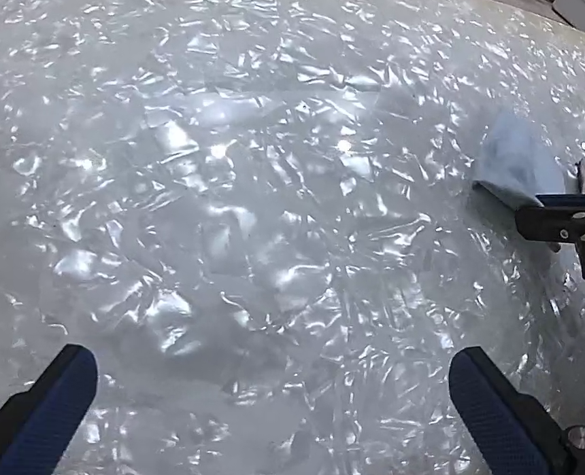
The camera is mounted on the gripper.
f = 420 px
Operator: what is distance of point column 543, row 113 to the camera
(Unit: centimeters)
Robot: 27
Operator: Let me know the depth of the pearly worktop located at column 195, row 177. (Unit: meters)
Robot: 0.19
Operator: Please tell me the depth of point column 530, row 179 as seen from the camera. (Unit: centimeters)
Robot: 22
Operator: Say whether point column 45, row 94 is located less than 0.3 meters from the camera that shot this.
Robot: Yes
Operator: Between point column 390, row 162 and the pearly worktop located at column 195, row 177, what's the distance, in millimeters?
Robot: 101
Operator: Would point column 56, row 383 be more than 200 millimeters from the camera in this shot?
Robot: No
